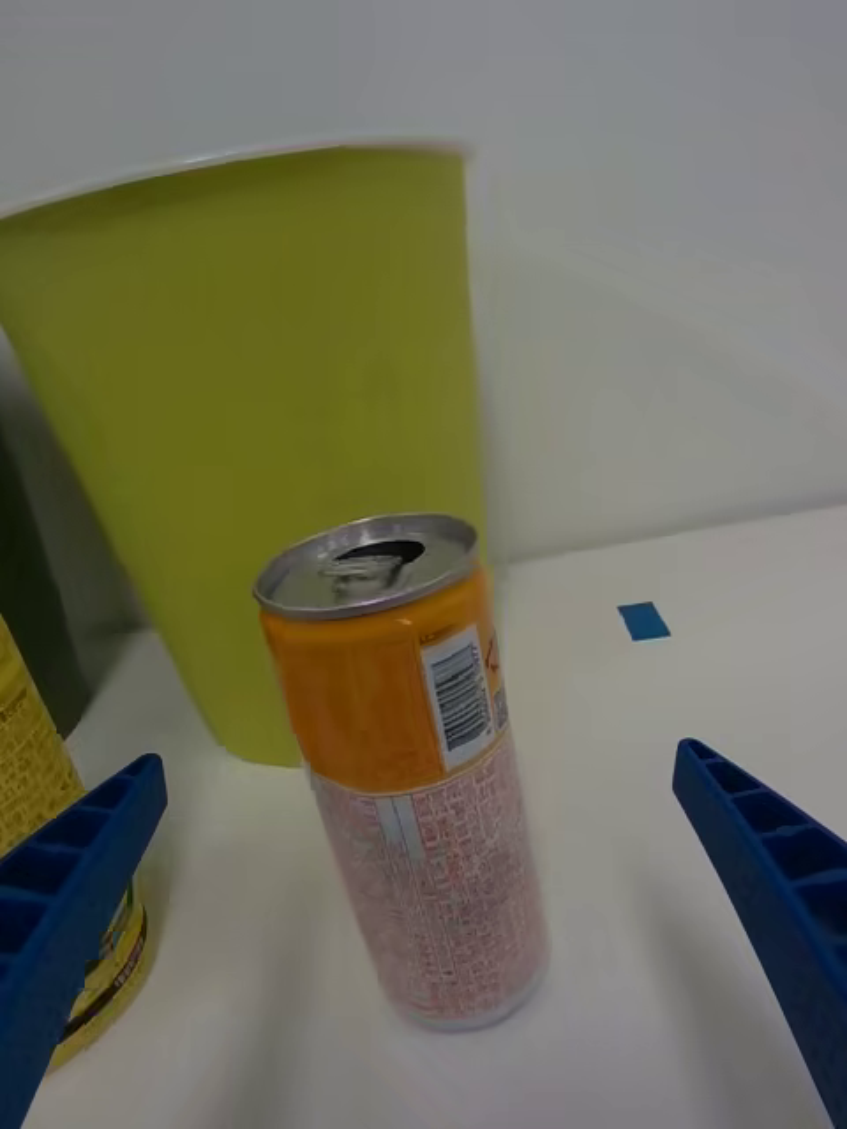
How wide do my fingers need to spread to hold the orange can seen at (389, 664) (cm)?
Width-wise, the orange can seen at (389, 664) comes in at 4.8 cm.
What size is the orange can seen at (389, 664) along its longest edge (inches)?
The real-world length of the orange can seen at (389, 664) comes to approximately 5.4 in.
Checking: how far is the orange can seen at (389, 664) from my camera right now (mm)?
The range from the camera to the orange can seen at (389, 664) is 136 mm.
